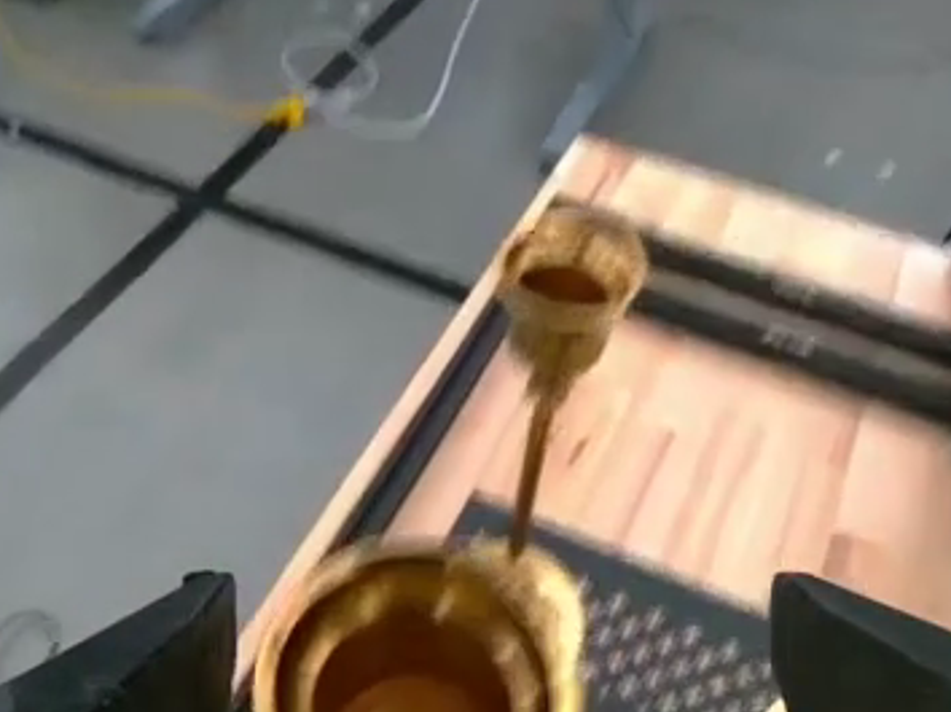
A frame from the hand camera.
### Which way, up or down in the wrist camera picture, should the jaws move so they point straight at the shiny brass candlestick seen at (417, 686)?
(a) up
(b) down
b

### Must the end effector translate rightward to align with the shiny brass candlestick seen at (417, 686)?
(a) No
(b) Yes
a

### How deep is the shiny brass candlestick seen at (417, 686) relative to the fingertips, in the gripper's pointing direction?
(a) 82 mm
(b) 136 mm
a

